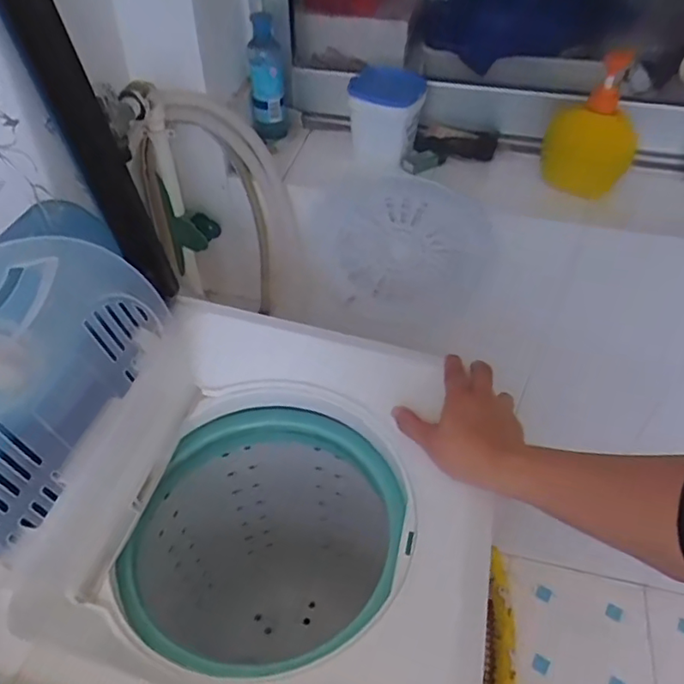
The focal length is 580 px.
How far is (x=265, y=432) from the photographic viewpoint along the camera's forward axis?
64.1cm

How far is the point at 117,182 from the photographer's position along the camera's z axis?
0.52 meters

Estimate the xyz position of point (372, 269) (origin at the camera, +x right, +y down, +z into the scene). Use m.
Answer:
(0.044, -0.106, 0.846)

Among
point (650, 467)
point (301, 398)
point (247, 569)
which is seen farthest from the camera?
point (247, 569)

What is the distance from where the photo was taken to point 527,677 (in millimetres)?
1170

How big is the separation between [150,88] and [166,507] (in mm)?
478

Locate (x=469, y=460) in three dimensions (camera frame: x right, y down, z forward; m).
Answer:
(0.101, 0.094, 0.462)

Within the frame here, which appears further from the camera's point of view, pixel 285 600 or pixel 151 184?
pixel 285 600

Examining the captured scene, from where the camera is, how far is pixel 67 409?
1.464 feet

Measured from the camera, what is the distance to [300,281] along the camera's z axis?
0.89 m

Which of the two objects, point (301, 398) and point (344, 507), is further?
point (344, 507)

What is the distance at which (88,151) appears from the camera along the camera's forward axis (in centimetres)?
49.7

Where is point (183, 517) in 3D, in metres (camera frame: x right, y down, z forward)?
(-0.199, 0.219, 0.726)

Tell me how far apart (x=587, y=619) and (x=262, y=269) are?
102.1 cm

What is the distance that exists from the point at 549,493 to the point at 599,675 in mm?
1016

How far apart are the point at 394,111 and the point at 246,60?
0.784 ft

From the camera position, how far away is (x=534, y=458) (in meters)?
0.45

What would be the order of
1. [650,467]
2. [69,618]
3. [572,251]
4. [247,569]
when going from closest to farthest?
[650,467] < [69,618] < [572,251] < [247,569]

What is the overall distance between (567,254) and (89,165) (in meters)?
0.57

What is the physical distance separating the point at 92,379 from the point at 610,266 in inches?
25.37

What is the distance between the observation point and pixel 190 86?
2.385ft

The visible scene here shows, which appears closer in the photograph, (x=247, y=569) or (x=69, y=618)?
(x=69, y=618)

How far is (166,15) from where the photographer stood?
675 millimetres
